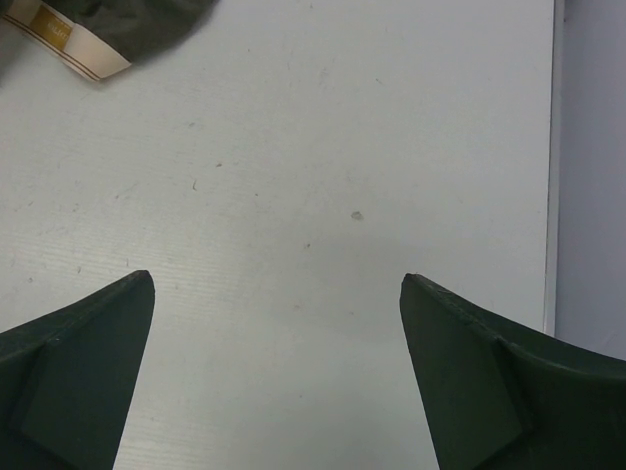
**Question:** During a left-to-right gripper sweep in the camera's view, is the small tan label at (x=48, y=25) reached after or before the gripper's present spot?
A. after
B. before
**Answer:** B

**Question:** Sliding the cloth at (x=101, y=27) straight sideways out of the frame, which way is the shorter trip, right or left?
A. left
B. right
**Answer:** A

